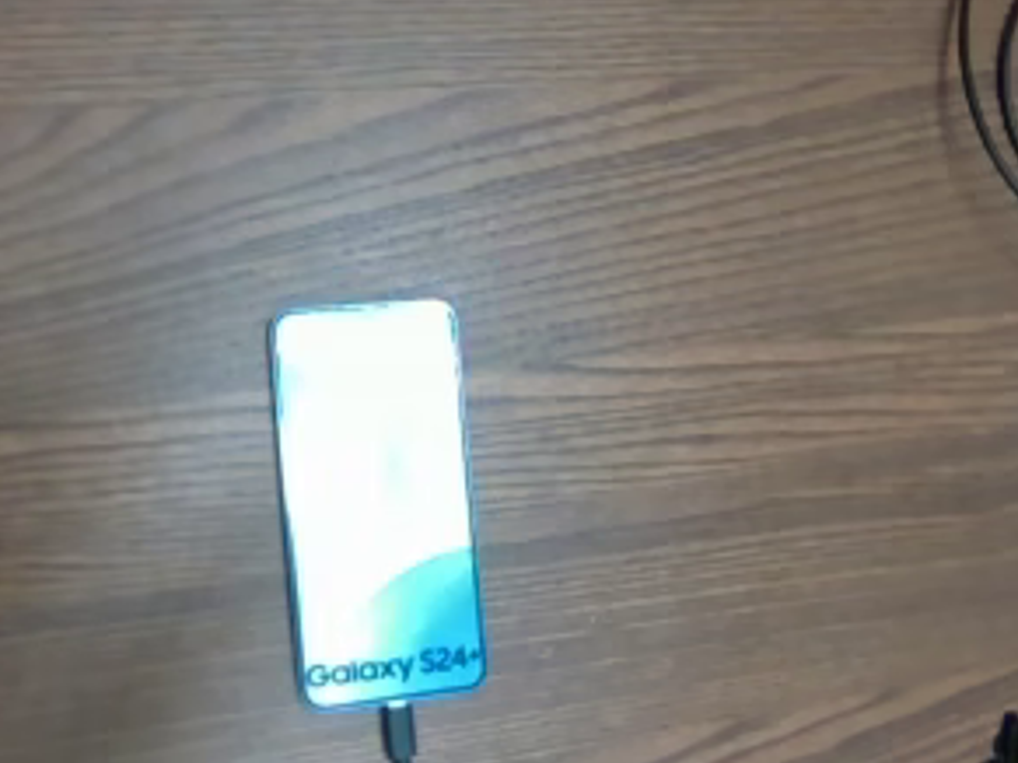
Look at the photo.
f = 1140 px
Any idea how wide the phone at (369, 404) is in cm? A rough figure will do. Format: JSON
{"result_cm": 7}
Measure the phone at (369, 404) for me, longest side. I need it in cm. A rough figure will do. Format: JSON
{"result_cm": 16}
